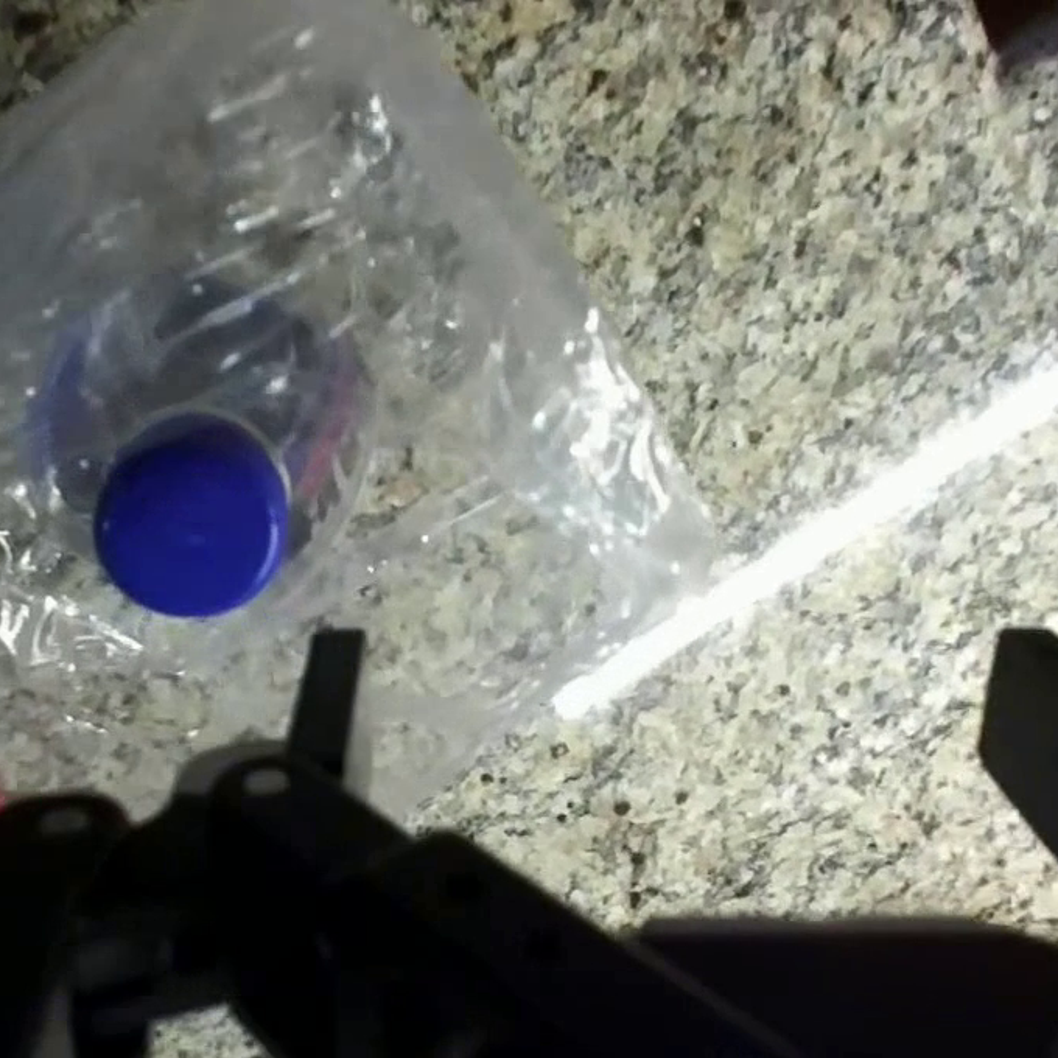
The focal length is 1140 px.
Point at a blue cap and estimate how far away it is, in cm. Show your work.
Position in the image: (192, 500)
Endpoints: (191, 420), (191, 616)
Span in the image = 616 - 420 = 196 px
True span ≈ 3.2 cm
Distance from the camera = focal length · true span / span in the image = 1140 · 3.2 / 196 = 18.6 cm
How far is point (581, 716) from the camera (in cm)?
41.0
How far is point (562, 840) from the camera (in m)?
0.427
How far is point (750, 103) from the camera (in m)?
0.346
